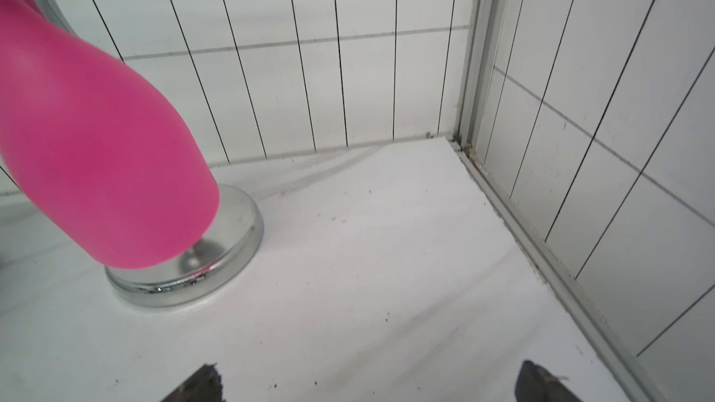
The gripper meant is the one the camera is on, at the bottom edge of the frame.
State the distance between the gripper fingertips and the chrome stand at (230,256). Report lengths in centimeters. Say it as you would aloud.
twenty-four centimetres
